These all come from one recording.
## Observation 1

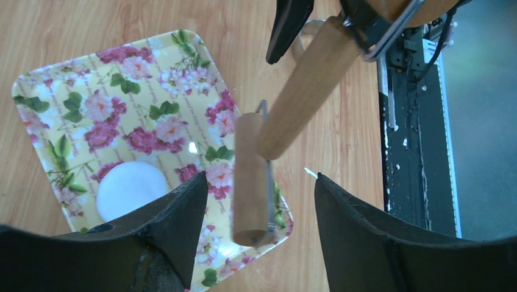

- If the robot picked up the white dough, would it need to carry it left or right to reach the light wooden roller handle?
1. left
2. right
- 2
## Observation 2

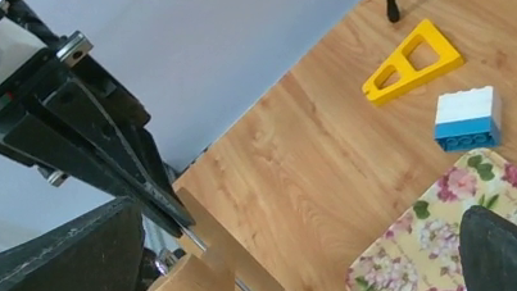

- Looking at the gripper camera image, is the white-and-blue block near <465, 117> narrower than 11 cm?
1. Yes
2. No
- 1
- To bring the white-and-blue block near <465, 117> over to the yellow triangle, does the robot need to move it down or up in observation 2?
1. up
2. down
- 1
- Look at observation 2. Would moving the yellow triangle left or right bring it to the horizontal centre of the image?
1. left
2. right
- 1
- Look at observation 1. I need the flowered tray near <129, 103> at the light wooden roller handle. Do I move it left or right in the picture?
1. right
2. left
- 1
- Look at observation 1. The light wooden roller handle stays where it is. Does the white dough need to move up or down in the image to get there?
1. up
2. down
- 1
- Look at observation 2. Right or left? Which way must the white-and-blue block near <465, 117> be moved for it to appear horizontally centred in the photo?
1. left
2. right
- 1
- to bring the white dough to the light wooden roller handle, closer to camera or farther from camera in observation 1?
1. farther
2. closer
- 2
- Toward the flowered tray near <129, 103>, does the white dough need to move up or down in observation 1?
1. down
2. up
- 2
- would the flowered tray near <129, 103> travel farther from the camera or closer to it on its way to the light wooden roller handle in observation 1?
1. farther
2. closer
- 2
